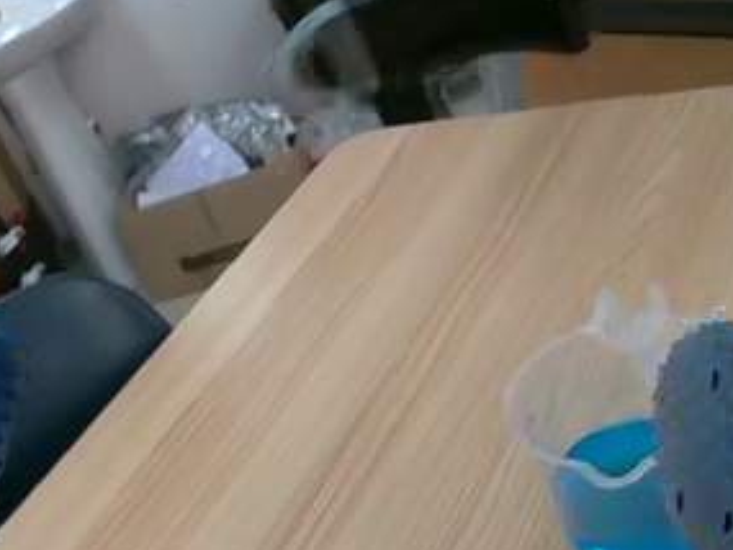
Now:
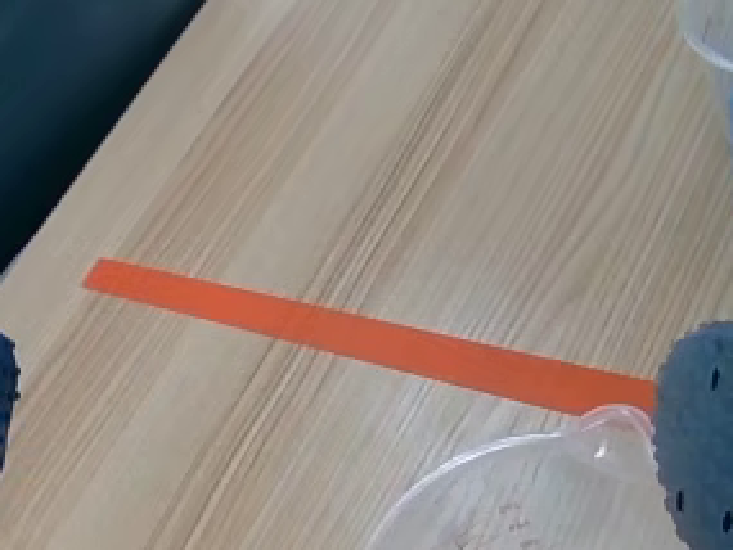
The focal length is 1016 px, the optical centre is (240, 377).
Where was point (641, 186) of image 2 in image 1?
[495, 537]
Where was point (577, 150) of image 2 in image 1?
[445, 505]
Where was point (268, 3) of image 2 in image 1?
[201, 366]
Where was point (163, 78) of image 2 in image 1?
[107, 421]
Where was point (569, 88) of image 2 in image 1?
[440, 455]
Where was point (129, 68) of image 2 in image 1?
[78, 409]
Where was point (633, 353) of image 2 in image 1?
out of view
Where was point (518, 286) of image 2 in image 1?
out of view
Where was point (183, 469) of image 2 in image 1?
out of view
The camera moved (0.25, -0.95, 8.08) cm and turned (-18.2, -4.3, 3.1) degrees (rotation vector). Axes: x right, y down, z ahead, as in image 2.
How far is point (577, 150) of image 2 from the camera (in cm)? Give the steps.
Same point in image 1: (445, 505)
Lens distortion: small
Without the rotation = (445, 505) rotated by (18.2, 4.3, -3.1) degrees = (527, 165)
Shift in x = 527 − 577 = -50 px
Pixels from centre = 527 − 240 = 287 px
Depth = (focal length × move right − pixels from centre × move ahead) ÷ shift = (1016 × 0.25 − 287 × 8.08) ÷ (-50) = (254 − 2318.96) ÷ (-50) = -2064.96 ÷ (-50) = 41.3 cm
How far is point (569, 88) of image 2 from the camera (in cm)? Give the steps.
Same point in image 1: (440, 455)
Lens distortion: small
Without the rotation = (440, 455) rotated by (18.2, 4.3, -3.1) degrees = (523, 112)
Shift in x = 523 − 569 = -46 px
Pixels from centre = 523 − 240 = 283 px
Depth = (focal length × move right − pixels from centre × move ahead) ÷ shift = (1016 × 0.25 − 283 × 8.08) ÷ (-46) = (254 − 2286.64) ÷ (-46) = -2032.64 ÷ (-46) = 44.2 cm
